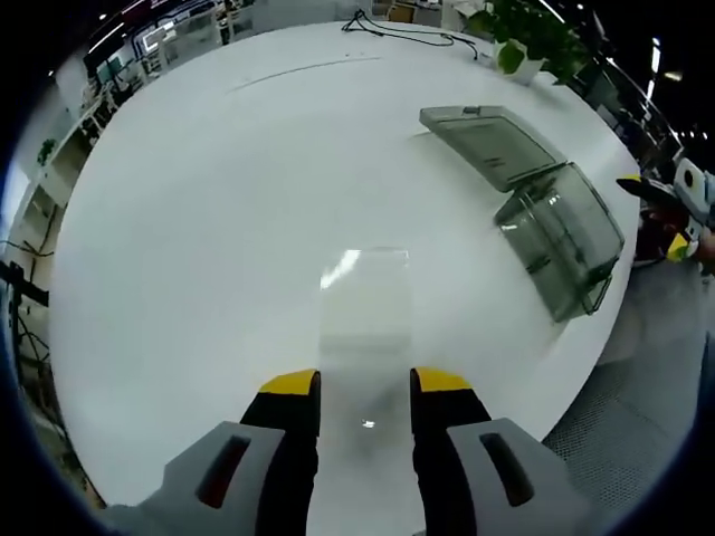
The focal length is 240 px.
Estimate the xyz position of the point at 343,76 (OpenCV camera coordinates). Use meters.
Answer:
(-0.030, -0.287, 0.269)

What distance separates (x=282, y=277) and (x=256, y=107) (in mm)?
239

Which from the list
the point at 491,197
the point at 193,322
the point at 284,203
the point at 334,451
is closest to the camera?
the point at 334,451

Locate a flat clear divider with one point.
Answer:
[363,295]

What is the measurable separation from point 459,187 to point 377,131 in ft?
0.332

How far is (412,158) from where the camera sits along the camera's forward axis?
20.0cm

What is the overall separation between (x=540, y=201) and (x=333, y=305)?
0.241 metres

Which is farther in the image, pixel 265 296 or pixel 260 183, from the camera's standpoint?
pixel 260 183

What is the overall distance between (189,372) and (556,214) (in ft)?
1.219

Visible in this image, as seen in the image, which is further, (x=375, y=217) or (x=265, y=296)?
(x=375, y=217)

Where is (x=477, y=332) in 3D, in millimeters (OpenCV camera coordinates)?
(78, 45, 144)

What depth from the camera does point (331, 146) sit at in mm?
199

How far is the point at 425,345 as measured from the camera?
139 mm

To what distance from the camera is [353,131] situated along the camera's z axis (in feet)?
0.690

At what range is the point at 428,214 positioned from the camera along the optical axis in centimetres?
17.6

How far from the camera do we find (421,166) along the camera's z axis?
19.6cm

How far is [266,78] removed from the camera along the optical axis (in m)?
0.268

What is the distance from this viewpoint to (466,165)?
8.04 inches
